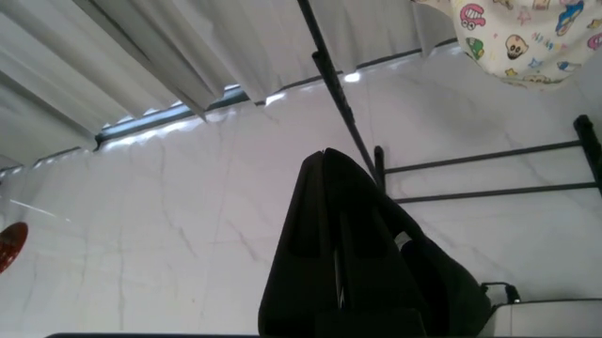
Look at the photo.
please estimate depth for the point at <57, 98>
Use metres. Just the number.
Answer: 1.95
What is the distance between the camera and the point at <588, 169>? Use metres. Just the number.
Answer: 1.03
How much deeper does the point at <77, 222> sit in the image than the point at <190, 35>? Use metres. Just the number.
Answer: 0.48
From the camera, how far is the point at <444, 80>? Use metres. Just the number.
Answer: 1.42
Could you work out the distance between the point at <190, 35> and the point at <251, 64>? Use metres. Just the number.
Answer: 0.33
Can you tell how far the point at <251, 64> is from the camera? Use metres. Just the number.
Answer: 1.63
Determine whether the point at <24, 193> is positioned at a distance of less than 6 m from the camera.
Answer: yes
